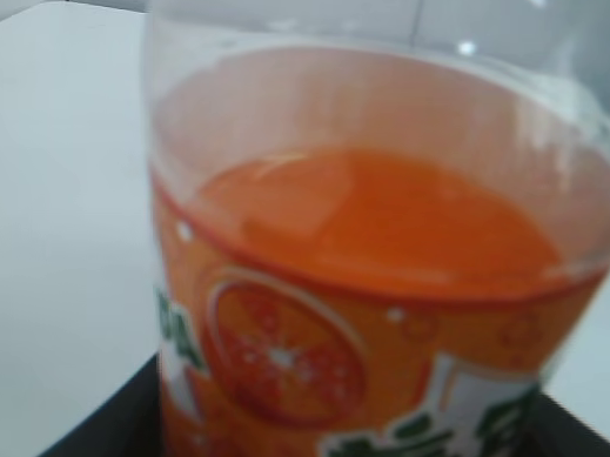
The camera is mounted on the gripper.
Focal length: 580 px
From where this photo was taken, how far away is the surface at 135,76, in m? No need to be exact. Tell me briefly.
From where the picture was taken, the surface at 135,76 is about 0.49 meters away.
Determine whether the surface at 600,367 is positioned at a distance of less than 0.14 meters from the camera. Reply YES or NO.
NO
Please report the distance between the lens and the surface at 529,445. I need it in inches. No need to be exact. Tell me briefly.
Looking through the camera, the surface at 529,445 is about 3 inches away.
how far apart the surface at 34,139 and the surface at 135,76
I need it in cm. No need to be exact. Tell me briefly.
The straight-line distance between the surface at 34,139 and the surface at 135,76 is 13 centimeters.
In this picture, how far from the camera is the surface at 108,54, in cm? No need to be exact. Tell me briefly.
The estimated depth of the surface at 108,54 from the camera is 53 centimeters.
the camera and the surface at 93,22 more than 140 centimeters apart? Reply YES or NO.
NO
